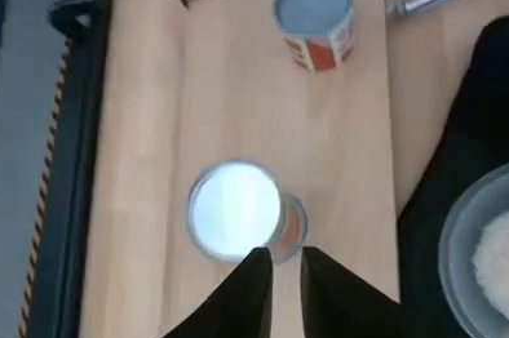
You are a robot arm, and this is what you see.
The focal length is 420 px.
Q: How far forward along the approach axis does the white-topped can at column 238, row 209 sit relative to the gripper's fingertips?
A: 156 mm
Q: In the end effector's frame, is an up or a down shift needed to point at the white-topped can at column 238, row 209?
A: Down
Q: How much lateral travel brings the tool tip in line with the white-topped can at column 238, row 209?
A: Left by 14 mm
